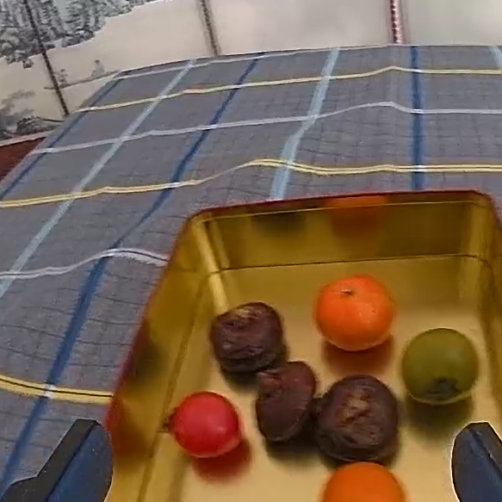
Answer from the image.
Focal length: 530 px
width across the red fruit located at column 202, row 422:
3 centimeters
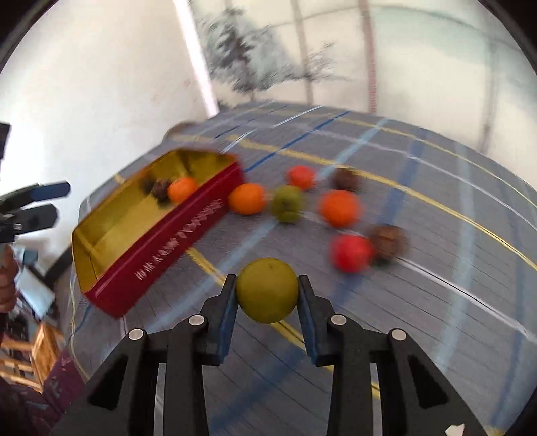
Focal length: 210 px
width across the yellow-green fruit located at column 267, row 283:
3 centimeters
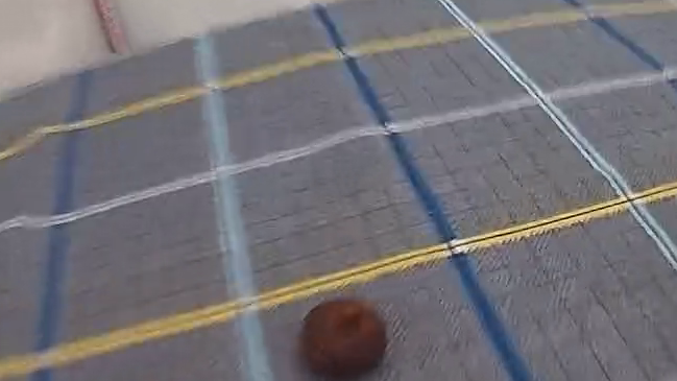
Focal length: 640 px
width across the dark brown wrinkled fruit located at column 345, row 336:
4 centimeters
